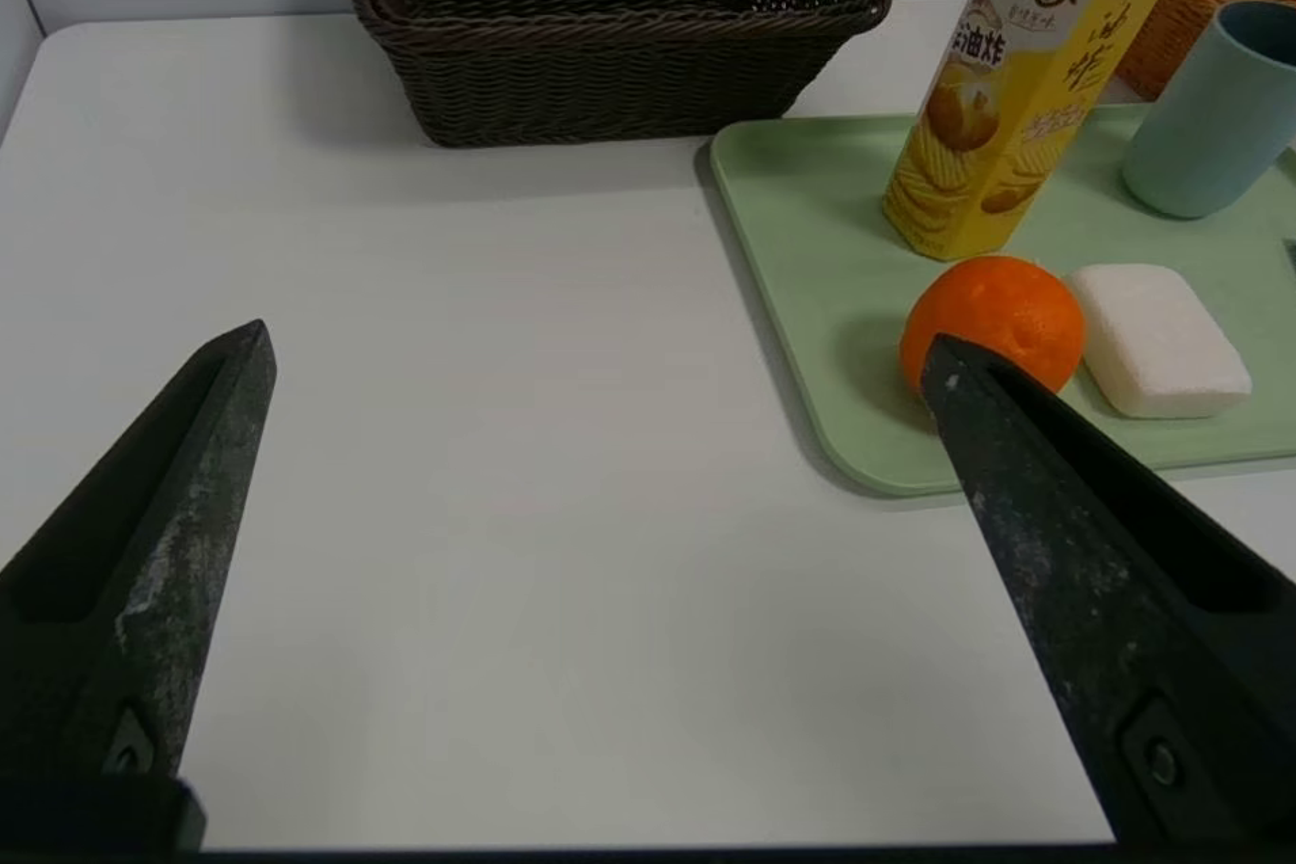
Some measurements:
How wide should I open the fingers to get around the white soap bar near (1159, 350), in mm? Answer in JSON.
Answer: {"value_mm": 67}
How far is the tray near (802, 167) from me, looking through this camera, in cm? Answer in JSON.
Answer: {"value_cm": 53.1}
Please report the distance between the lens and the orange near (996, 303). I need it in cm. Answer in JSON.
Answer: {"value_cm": 37.0}
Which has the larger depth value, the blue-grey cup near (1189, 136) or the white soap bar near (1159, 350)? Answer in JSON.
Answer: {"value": "blue-grey cup"}
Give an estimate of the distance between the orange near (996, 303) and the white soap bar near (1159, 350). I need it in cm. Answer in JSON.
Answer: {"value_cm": 11.5}
